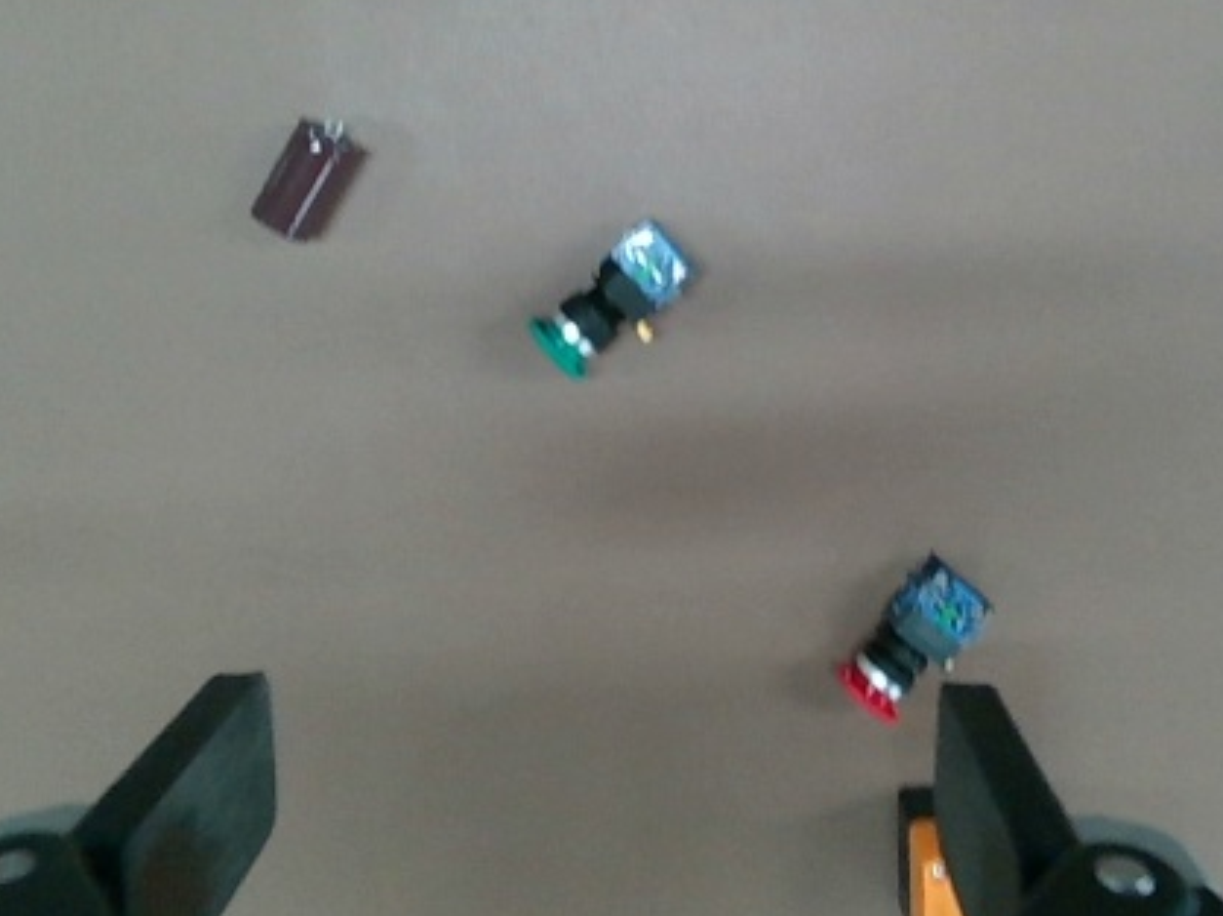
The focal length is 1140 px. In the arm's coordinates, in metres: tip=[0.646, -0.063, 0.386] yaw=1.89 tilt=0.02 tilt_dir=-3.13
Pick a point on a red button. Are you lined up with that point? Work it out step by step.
Red button: pixel (908, 639)
Going straight down, the gripper lands at: (655, 338)
Gap right in the picture: about 0.119 m
Gap up in the picture: about -0.146 m
Picture right, in the arm's axes = (cos(yaw), sin(yaw)) = (cos(1.89), sin(1.89)) = (-0.314, 0.949)
Picture up, in the arm's axes = (-sin(yaw), cos(yaw)) = (-0.949, -0.314)
Move = gap right * picture right + gap up * picture up = 0.119 * (-0.314, 0.949) + (-0.146) * (-0.949, -0.314) = (0.101, 0.159) m
Goal = tip + move = (0.646, -0.063) + (0.101, 0.159) = (0.747, 0.096) m
Distance to move = sqrt(0.101^2 + 0.159^2) = 0.188 m
Lined up (within 0.02 m)? 0.188 >= 0.02, so no
